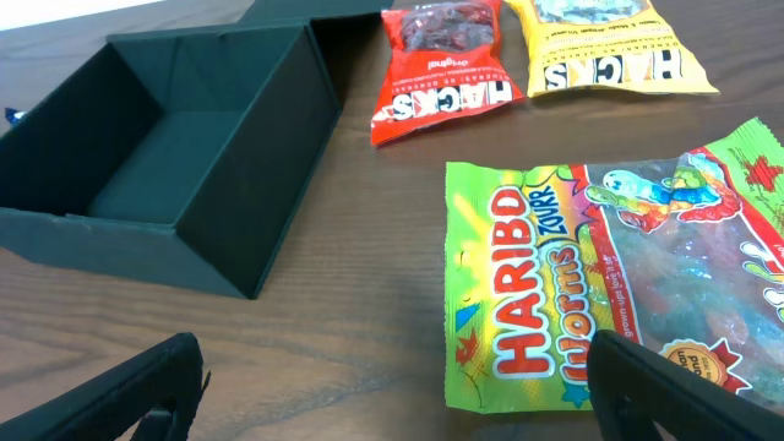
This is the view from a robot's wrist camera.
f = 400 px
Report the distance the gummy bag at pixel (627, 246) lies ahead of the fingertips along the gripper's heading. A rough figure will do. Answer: ~4 inches
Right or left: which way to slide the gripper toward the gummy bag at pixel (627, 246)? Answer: right
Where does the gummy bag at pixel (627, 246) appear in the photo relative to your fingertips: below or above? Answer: above
